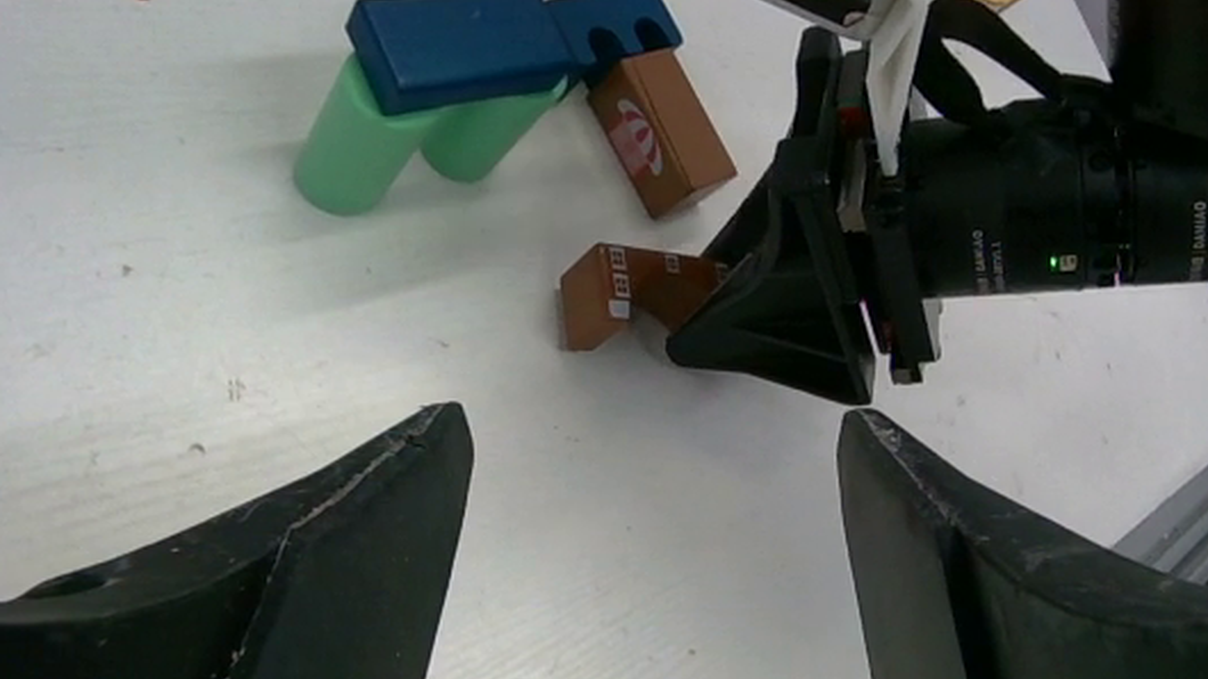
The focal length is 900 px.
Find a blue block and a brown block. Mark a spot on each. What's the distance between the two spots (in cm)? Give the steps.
Blue block: at (468, 44), depth ≈ 25.5 cm
Brown block: at (646, 105), depth ≈ 35.0 cm
Offset in the image plane ≈ 4.7 cm
Depth offset = 35.0 - 25.5 = 9.5 cm
Distance = sqrt(offset in the image plane^2 + depth offset^2) = sqrt(4.7^2 + 9.5^2) = 10.6 cm
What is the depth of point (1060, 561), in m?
0.082
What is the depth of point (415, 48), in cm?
24.5
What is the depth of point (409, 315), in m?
0.299
